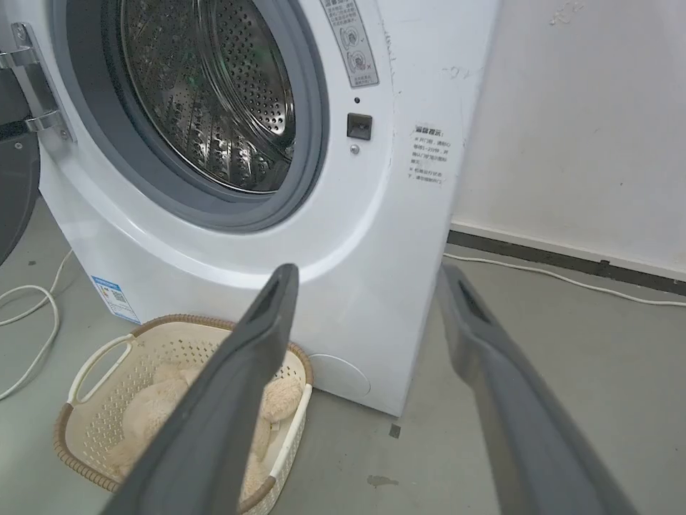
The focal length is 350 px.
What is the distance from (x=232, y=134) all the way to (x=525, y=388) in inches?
19.77

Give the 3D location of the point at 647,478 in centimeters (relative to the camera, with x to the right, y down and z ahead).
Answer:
(48.2, 35.2, 51.3)

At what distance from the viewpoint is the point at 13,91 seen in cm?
40.5

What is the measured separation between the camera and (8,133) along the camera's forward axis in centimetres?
41.7

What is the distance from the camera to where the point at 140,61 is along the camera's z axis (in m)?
0.47

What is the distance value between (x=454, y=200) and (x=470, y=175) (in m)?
0.59

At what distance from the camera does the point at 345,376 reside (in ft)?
1.79

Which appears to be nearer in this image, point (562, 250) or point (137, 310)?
point (137, 310)

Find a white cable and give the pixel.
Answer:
[56,322]

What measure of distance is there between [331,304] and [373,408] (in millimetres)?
268

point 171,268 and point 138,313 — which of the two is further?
point 138,313

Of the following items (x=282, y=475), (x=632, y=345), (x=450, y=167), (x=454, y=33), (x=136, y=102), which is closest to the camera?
(x=454, y=33)

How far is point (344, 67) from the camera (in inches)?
11.51

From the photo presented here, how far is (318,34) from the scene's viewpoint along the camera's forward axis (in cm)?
28.5

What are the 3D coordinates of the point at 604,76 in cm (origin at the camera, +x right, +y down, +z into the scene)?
(50.4, -34.8, 63.2)

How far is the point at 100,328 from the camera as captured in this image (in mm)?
745

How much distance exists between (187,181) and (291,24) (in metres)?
0.31

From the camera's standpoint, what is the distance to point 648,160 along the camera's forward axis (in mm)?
679
